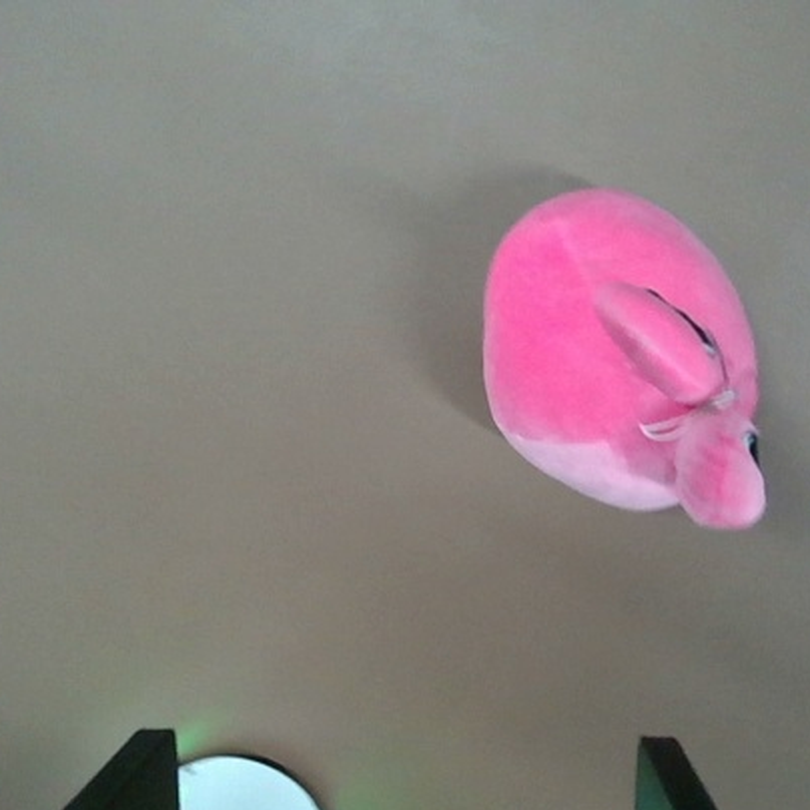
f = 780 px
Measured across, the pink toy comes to fourteen centimetres.
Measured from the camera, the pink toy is thirty-four centimetres away.
